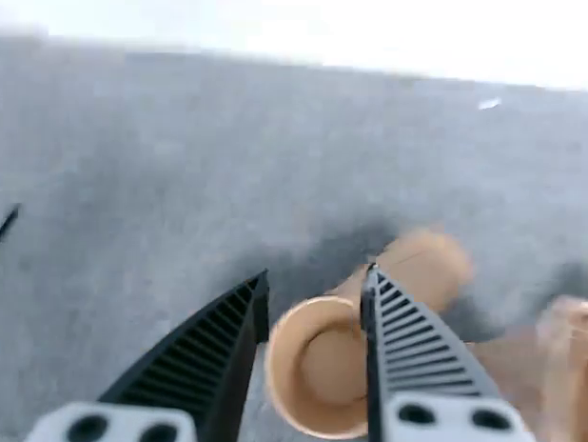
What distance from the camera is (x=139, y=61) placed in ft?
1.31

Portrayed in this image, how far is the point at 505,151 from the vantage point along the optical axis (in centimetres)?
35.1

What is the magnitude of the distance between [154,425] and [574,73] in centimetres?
42.5

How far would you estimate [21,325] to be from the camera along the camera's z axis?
1.108ft

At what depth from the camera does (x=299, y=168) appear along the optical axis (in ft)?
1.19

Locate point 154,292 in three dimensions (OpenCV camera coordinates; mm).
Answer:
(-109, 56, 338)

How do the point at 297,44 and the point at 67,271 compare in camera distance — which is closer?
the point at 67,271

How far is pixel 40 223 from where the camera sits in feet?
1.19

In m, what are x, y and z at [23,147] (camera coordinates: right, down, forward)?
(-0.241, -0.066, 0.384)

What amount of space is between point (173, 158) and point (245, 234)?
96mm

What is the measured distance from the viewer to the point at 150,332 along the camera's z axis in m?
0.33

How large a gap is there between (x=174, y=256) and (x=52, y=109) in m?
0.19

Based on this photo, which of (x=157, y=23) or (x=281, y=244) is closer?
(x=281, y=244)

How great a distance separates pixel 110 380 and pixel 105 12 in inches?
12.77

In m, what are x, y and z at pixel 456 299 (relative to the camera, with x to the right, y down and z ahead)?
(0.120, 0.058, 0.319)

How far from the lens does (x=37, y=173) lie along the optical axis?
376mm

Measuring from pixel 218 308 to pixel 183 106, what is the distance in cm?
30.8

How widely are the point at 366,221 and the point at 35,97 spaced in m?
0.32

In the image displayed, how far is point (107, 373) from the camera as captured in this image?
320 mm

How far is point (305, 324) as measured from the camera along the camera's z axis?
27.9 centimetres
